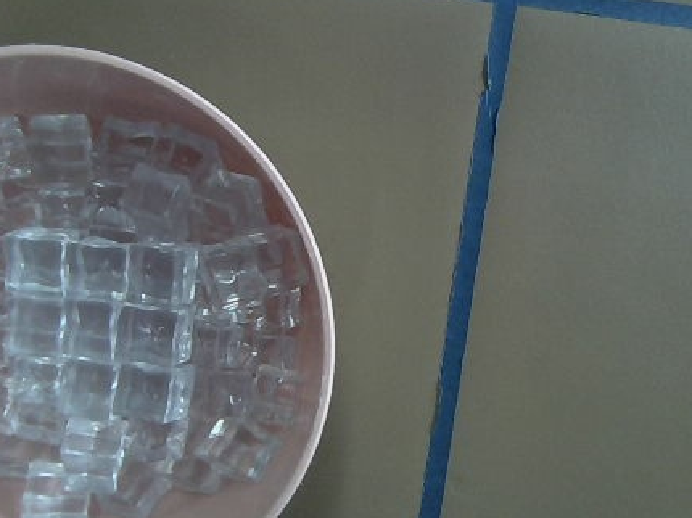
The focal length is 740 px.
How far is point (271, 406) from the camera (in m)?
0.303
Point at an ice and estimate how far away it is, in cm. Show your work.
Pixel: (55, 501)
Opposite edges: (23, 494), (89, 500)
Size in the image = √((89 - 23)² + (500 - 494)²) = 66 px
True size ≈ 2.6 cm
Distance from the camera = focal length × true size / size in the image = 740 × 2.6 / 66 = 29.2 cm
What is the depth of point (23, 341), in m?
0.300
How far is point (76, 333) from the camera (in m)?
0.297
